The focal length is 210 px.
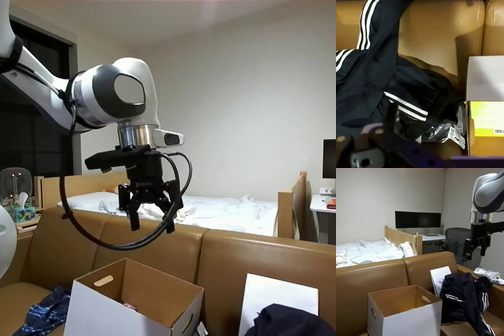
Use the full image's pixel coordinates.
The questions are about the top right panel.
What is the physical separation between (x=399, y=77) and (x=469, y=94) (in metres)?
0.243

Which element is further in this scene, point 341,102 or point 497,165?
point 341,102

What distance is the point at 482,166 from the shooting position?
3.62 inches

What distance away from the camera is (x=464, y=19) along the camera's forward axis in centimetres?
70.8

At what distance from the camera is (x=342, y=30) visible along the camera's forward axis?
2.484 feet

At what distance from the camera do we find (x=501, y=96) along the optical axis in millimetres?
520

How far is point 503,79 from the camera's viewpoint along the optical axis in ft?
1.899

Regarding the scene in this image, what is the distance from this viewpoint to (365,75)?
2.009 feet

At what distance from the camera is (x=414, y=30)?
28.70 inches

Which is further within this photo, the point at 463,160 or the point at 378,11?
the point at 378,11

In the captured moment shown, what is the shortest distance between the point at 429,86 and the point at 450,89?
0.238 feet

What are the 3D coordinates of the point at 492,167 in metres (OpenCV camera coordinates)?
(0.031, 0.036, 0.091)

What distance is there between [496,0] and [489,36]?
0.114m

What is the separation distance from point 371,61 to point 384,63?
1.72 inches

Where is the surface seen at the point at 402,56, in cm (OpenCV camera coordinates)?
(-6.0, -9.7, 75.9)

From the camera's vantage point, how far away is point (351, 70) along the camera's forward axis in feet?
2.004

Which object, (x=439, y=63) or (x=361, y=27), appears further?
(x=439, y=63)
